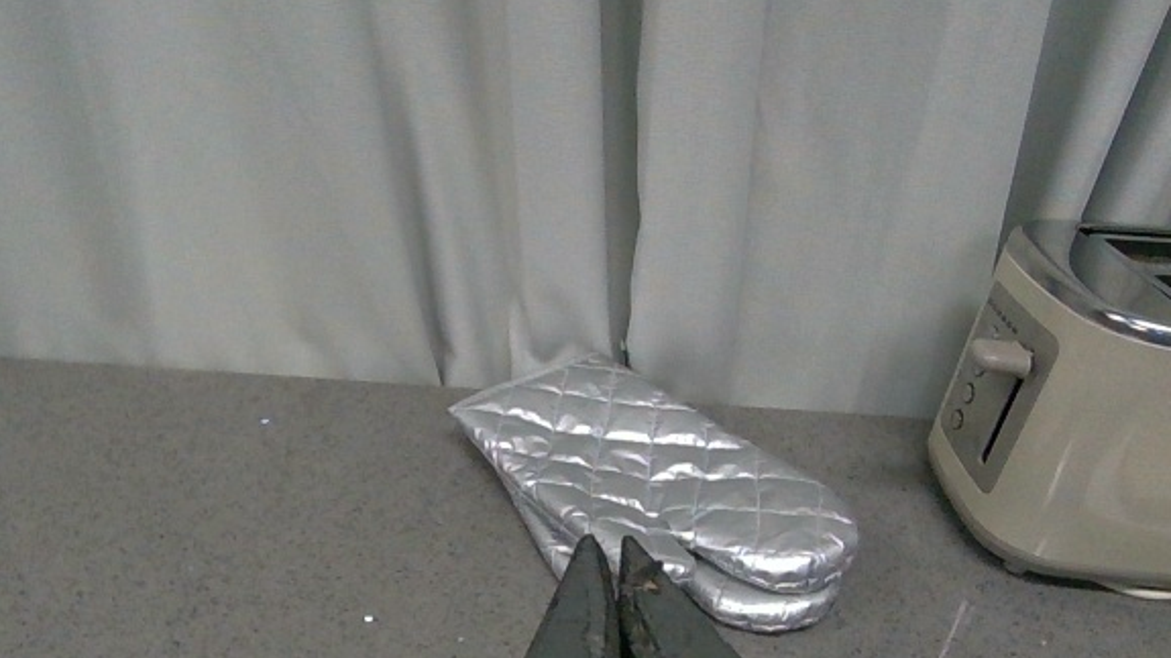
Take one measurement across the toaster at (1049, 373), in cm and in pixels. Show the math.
Real span ≈ 22.1 cm
Opposite edges: (1049, 223), (1049, 573)
Apparent span = 573 − 223 = 350 px
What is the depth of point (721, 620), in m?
0.48
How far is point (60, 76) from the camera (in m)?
0.57
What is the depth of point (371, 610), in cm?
47.7
